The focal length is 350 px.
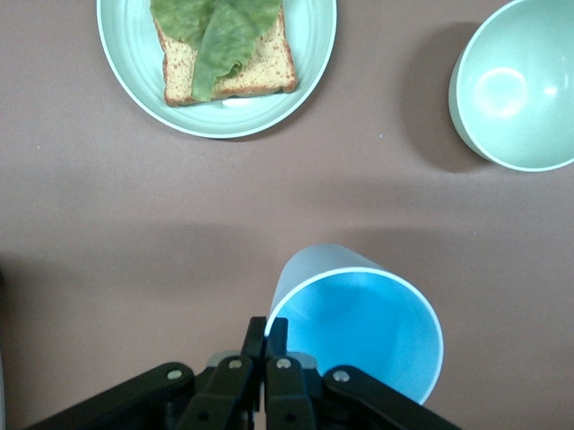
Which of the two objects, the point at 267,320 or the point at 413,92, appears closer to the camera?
the point at 267,320

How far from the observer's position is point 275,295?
16.5 cm

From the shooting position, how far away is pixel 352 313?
22.0 cm

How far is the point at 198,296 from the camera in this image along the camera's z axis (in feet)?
1.151

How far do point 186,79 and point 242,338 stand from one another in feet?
0.832

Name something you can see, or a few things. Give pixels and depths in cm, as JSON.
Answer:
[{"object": "green bowl", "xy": [516, 90], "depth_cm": 31.5}]

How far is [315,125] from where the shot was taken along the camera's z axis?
32.7cm

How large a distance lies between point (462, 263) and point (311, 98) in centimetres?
22.1

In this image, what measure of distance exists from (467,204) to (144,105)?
0.314 metres

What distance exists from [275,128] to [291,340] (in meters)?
0.199

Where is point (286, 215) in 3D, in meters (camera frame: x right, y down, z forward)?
(-0.003, -0.003, 0.339)

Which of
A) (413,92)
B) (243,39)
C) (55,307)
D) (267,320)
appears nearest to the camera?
(267,320)

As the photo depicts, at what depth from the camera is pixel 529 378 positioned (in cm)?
36.9

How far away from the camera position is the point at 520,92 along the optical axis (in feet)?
1.035

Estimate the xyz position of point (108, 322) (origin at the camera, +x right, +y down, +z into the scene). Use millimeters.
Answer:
(-186, 107, 354)

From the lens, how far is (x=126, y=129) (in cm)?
32.5

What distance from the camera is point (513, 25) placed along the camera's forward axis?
0.287 meters

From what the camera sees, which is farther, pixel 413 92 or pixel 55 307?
pixel 55 307
